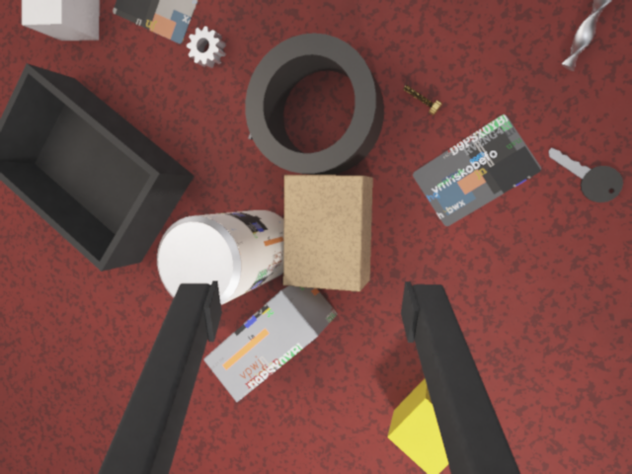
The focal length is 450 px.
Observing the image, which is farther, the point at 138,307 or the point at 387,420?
the point at 138,307

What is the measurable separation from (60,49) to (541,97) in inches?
18.45

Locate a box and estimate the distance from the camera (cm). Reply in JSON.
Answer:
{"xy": [327, 231], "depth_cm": 35.4}

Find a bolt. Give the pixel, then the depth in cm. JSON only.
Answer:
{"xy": [424, 100], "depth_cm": 36.4}

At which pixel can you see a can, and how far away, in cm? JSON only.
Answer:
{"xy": [223, 251], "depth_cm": 30.0}

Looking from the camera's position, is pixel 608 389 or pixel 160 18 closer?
pixel 608 389

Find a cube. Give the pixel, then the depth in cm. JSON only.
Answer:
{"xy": [419, 431], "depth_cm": 35.2}

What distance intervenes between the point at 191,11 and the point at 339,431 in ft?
1.381

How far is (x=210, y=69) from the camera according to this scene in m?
0.422

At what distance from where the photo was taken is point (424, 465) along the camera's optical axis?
1.159ft

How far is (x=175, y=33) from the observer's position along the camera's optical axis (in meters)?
0.428

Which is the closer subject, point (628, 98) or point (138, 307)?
point (628, 98)

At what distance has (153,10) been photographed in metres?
0.432

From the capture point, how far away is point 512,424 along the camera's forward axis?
0.376 m

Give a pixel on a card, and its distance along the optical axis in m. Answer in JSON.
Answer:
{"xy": [476, 171], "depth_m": 0.364}

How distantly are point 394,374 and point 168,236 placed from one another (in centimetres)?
23.2

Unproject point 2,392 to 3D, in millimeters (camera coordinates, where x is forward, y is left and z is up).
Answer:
(538, 379, -188)

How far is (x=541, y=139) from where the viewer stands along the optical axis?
0.350 metres

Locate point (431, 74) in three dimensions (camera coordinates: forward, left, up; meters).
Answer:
(0.368, -0.095, 0.134)

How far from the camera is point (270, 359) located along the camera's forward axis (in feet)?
1.180

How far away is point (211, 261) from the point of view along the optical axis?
304 millimetres

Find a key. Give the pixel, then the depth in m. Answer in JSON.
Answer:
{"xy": [592, 178], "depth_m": 0.340}

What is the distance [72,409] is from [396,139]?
465 mm
